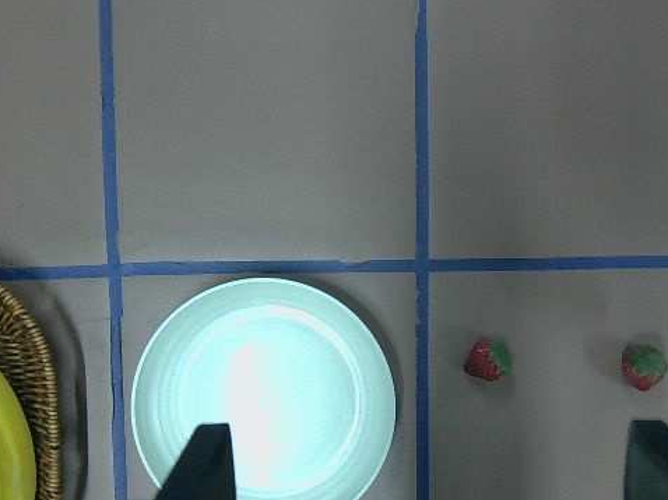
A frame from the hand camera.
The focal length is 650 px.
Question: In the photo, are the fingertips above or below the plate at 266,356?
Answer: below

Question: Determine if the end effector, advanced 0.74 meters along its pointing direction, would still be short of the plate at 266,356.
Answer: no

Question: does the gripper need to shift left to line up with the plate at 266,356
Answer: yes

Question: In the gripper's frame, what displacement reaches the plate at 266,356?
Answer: 0.108 meters left / 0.088 meters down / 0.331 meters forward

